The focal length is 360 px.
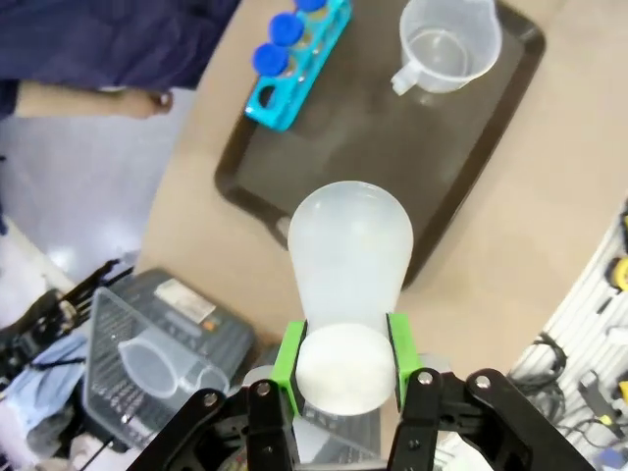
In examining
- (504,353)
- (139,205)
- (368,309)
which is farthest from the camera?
(139,205)

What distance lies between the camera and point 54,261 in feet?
6.004

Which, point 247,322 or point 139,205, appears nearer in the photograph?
point 247,322

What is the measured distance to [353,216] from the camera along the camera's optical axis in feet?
0.640

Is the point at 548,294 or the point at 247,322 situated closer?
the point at 548,294

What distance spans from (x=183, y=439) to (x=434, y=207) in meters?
0.399

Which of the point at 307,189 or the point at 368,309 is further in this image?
the point at 307,189

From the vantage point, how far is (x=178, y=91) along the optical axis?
1.376 metres

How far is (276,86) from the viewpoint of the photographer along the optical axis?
1.206 feet

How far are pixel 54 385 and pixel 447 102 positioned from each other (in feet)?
6.650

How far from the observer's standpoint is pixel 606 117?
34.0 cm

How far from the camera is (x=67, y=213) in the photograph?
1700mm

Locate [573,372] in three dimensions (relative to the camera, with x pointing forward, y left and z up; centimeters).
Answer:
(57.5, -54.1, -27.7)

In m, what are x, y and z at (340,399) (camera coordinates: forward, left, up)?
(0.116, -0.008, -0.055)

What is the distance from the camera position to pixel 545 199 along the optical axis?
39.3 centimetres

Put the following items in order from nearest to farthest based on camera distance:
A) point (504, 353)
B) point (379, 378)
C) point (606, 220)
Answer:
point (379, 378)
point (606, 220)
point (504, 353)

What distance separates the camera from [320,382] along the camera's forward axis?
11.6cm

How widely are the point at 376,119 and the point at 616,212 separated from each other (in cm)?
36.5

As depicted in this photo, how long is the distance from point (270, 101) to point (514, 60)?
304 millimetres

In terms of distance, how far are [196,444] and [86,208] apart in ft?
6.545

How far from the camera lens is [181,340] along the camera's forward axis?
0.414 meters

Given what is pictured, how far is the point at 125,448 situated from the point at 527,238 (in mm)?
2097

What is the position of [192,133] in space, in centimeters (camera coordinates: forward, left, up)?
(46.5, 17.3, 15.0)
